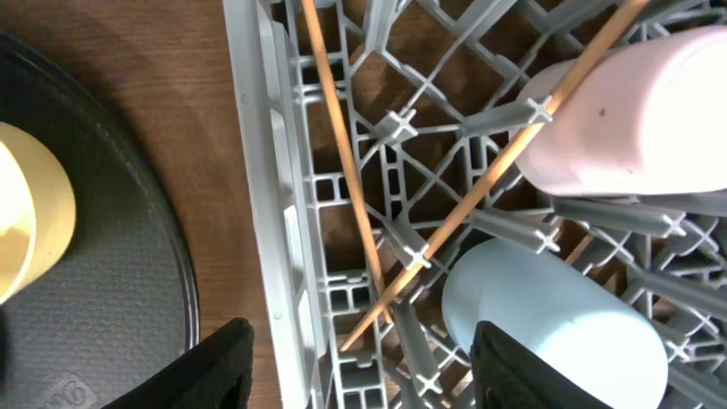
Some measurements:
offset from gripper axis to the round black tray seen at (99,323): 16.9 cm to the left; 9.7 cm down.
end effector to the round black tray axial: 10.9 cm.
